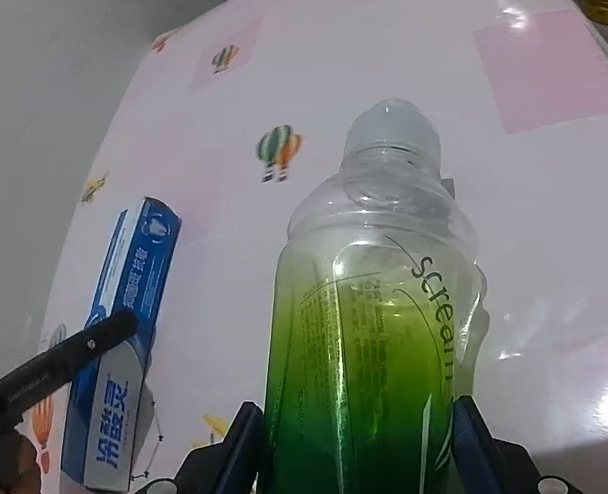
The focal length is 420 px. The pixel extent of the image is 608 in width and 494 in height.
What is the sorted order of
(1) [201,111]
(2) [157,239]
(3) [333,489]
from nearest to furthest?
(3) [333,489] < (2) [157,239] < (1) [201,111]

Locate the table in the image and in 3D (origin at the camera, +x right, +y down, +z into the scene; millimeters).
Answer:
(561,64), at (135, -107, 181)

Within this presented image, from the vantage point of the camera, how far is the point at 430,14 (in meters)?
0.261

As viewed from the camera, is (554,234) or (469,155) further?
(469,155)

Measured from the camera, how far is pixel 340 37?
1.013ft

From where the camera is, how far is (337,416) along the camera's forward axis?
9.5cm

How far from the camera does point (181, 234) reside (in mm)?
307

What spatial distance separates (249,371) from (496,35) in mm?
247

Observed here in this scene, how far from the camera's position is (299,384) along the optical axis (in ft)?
0.341

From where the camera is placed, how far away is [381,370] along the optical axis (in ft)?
0.327

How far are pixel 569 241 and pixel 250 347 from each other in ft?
0.539

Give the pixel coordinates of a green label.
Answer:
(364, 390)

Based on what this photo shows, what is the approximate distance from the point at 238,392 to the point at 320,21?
12.50 inches

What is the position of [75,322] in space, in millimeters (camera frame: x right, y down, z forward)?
(-232, 66, 368)

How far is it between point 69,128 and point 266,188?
1.482 feet

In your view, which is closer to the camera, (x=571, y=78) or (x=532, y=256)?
(x=532, y=256)

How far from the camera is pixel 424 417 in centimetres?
9.6

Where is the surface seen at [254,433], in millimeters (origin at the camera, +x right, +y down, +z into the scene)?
(-14, 48, 100)

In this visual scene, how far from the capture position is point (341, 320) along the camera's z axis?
0.108 meters
